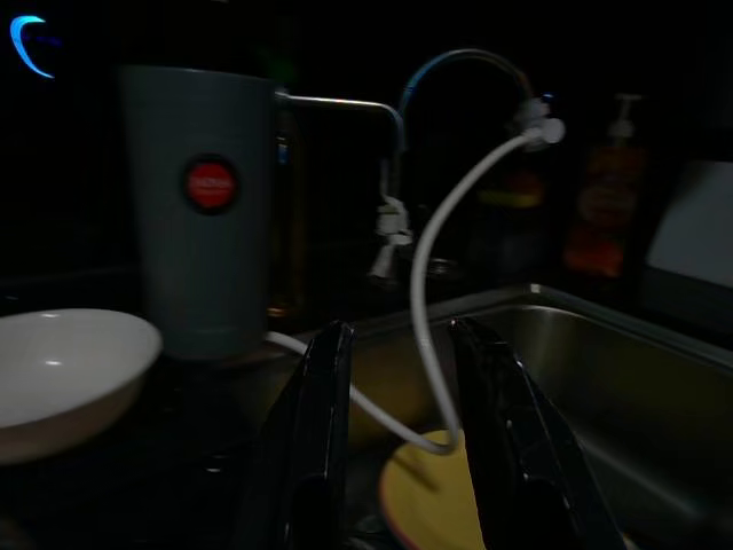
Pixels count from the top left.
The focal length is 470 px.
How far is the spot at pixel (26, 518) from me, looking through this camera?
approximately 0.243 m
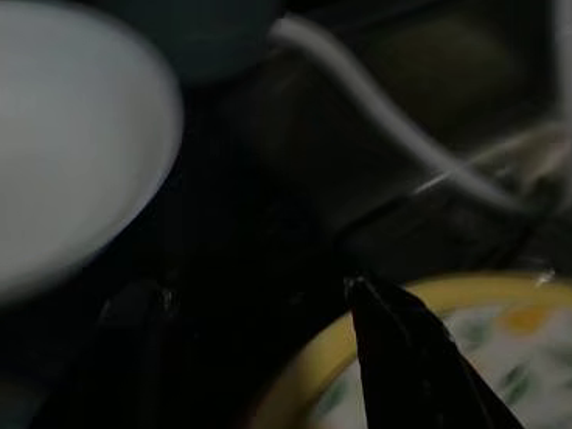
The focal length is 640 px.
How far is the spot at pixel (317, 387) from me, looking through this camera?
approximately 0.200 m
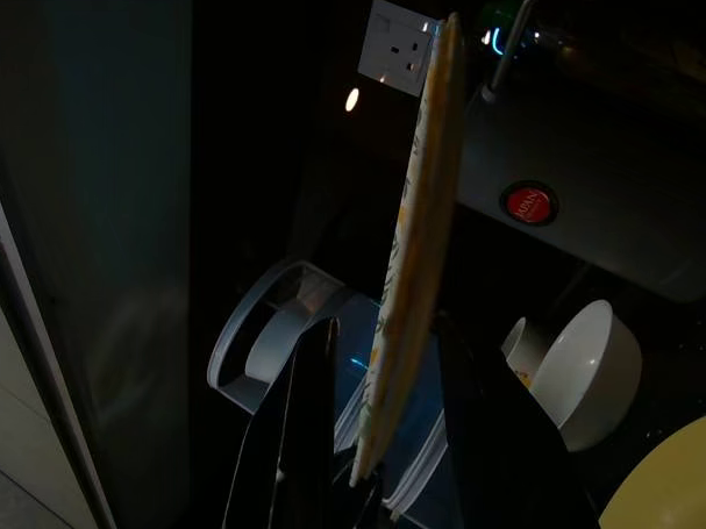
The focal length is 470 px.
How far is the spot at pixel (289, 395) from me, looking through this camera?
approximately 0.076 m
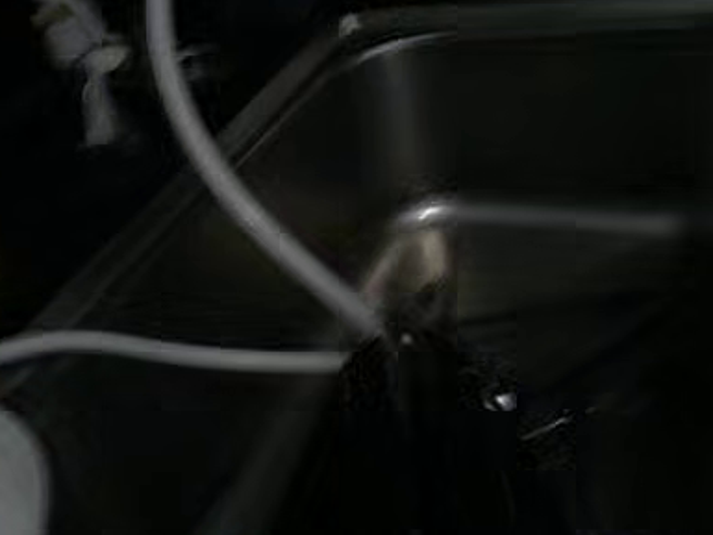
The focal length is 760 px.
How far is the spot at pixel (306, 71) from me, looking through this camera?
approximately 0.638 m
